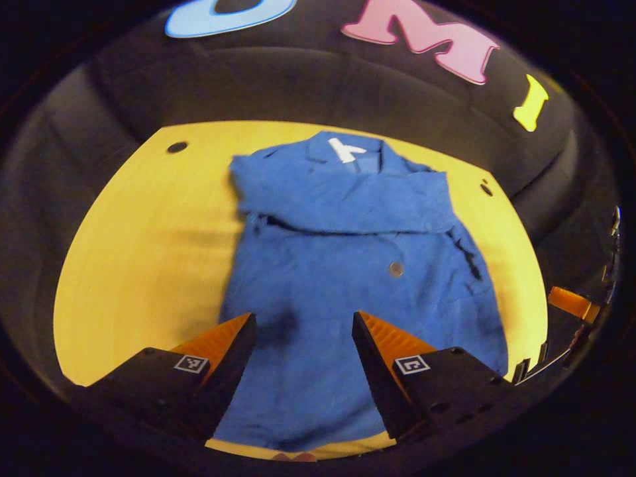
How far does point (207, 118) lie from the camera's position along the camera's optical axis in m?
0.431

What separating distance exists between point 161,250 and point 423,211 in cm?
42.1

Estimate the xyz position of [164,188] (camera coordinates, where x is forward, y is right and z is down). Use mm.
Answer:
(308, -282, -109)

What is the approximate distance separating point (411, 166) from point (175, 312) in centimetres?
52.2

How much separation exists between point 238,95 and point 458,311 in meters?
0.655

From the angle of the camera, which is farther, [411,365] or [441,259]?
[441,259]

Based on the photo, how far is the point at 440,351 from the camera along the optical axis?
0.077 meters

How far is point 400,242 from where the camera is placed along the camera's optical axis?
29.9 cm

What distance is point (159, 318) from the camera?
190 millimetres

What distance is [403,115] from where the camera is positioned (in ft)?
1.402

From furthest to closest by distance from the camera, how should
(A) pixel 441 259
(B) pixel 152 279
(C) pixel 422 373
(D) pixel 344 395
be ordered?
(A) pixel 441 259
(B) pixel 152 279
(D) pixel 344 395
(C) pixel 422 373

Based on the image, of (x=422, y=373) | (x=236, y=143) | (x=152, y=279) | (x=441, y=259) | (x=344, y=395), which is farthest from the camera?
(x=236, y=143)

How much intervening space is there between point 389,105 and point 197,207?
0.500 meters

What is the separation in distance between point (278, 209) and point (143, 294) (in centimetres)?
23.2

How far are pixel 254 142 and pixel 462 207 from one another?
49.5 centimetres

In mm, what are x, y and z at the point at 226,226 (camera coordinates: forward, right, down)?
(280, -130, -19)

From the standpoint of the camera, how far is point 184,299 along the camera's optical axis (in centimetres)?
21.2

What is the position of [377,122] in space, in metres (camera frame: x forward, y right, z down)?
(0.464, 0.160, -0.346)

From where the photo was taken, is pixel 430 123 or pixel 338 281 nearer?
pixel 338 281

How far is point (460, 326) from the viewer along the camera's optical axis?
8.96 inches

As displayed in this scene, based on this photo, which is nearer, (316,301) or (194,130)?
(316,301)

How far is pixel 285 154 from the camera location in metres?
0.386

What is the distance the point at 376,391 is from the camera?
7.9 centimetres
